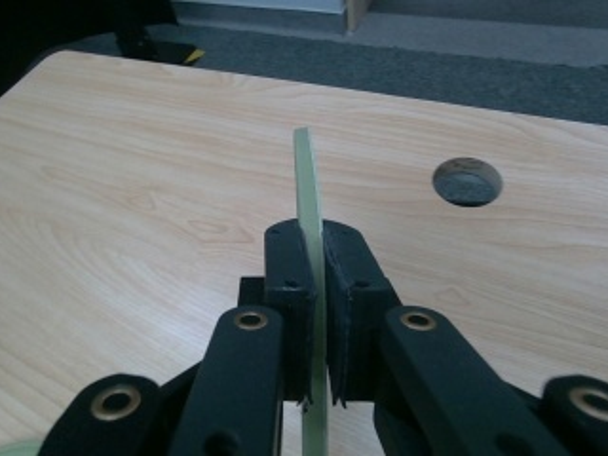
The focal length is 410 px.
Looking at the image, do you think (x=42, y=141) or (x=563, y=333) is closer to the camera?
(x=563, y=333)

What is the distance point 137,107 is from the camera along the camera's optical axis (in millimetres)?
435

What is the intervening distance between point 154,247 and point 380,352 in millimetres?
282

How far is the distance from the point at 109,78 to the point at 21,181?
16.2cm

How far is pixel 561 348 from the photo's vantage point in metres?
0.246

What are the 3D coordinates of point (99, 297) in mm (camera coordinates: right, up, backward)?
(-157, -53, -305)

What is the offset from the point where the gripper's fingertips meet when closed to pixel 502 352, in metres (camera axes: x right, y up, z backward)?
(0.114, -0.066, -0.135)

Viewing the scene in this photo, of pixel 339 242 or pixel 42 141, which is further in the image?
pixel 42 141

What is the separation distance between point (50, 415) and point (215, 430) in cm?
28.1

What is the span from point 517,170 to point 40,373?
14.89 inches

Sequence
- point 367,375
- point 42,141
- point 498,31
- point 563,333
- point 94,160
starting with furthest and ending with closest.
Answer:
point 498,31
point 42,141
point 94,160
point 563,333
point 367,375

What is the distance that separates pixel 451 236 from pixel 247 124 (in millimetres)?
212

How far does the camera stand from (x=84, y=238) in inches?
13.41

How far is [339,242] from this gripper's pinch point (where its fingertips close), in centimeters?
1.8

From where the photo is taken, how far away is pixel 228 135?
38.8 centimetres

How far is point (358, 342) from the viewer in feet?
0.259

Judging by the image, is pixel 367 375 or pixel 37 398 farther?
pixel 37 398

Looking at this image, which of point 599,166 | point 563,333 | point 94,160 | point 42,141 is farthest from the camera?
point 42,141

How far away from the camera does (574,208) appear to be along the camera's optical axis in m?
0.298

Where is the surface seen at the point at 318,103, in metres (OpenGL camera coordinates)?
(0.013, 0.119, -0.396)

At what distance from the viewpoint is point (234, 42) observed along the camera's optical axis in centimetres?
147.6

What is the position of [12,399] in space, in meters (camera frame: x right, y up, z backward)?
(-0.201, -0.119, -0.268)

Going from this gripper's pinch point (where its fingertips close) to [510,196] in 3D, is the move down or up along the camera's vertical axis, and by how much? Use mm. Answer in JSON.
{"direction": "up", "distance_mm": 29}

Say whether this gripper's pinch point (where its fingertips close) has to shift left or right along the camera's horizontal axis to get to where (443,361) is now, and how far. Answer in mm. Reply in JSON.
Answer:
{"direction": "right", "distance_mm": 20}

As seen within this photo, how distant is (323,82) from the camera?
1286 millimetres

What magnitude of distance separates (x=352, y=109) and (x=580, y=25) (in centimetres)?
124.8

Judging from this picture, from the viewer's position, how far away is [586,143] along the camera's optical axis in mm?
328
